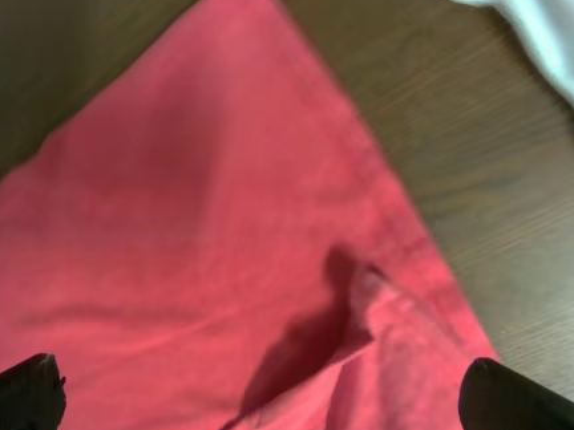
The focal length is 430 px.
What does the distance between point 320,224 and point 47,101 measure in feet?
0.655

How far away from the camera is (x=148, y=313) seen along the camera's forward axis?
10.93 inches

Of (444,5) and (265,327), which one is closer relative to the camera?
(444,5)

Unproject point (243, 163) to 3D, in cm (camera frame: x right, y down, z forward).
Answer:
(-2.6, -3.0, 25.5)

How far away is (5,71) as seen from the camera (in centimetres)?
28.3

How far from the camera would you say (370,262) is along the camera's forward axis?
246mm

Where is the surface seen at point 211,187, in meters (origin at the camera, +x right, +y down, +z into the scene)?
(-0.046, -0.016, 0.260)

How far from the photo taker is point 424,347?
0.805 feet

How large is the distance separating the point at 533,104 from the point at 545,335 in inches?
4.73

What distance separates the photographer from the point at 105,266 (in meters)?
0.281

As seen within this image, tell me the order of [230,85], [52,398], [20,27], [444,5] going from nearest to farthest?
[52,398] < [444,5] < [230,85] < [20,27]

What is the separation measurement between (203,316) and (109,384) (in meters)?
0.090

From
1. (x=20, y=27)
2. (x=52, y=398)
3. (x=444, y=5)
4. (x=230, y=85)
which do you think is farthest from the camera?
(x=20, y=27)

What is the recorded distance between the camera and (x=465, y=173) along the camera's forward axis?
9.13 inches

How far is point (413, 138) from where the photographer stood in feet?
0.772

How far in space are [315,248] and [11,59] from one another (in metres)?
0.241

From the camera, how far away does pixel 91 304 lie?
28.6cm

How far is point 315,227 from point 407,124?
75mm

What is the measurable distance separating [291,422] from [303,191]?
0.143 m

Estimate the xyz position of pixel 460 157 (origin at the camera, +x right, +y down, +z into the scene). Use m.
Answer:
(0.091, -0.030, 0.232)

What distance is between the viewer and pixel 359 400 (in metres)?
0.256

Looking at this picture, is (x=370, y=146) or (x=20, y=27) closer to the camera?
(x=370, y=146)

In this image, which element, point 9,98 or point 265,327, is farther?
point 9,98
